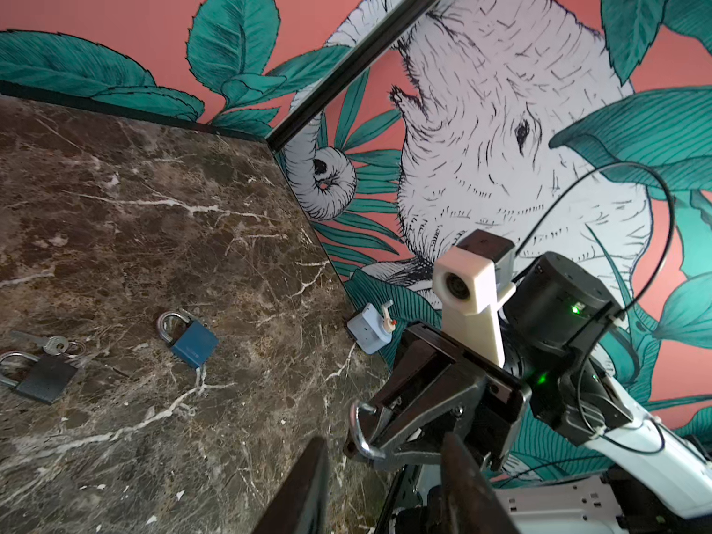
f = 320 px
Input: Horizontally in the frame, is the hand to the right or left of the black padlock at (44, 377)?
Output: right
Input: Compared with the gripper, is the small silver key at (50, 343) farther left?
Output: yes
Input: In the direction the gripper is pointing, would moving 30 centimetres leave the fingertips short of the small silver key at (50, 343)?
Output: no
